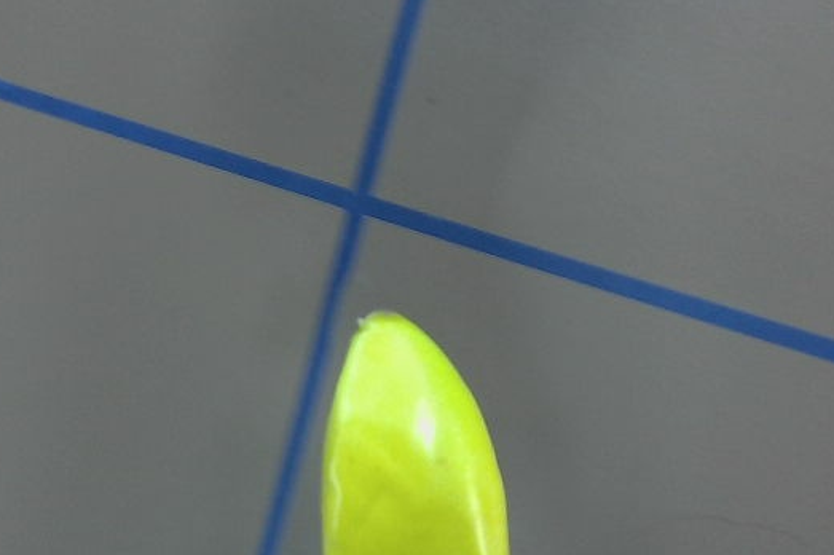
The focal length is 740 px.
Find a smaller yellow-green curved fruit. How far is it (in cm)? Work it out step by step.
Pixel: (413, 492)
Edges: (324, 484), (500, 477)
Size in pixels = √((500 - 324)² + (484 - 477)²) = 176 px
True size ≈ 3.7 cm
Depth = focal length · true size / size in pixels = 740 · 3.7 / 176 = 15.6 cm
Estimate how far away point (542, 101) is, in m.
0.326
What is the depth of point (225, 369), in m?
0.378
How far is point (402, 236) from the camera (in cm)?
34.8
